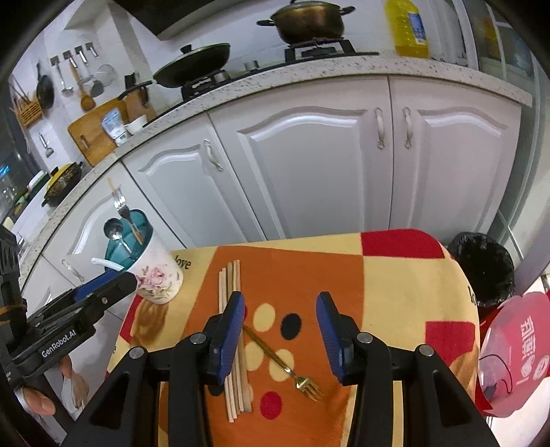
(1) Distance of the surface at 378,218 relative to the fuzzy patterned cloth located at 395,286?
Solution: As the crow flies, the fuzzy patterned cloth located at 395,286 to the surface at 378,218 is 16.7 in.
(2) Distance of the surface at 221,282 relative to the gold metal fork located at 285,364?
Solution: As the crow flies, the gold metal fork located at 285,364 to the surface at 221,282 is 6.6 in.
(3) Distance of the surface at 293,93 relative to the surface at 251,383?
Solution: As the crow flies, the surface at 251,383 to the surface at 293,93 is 21.0 in.
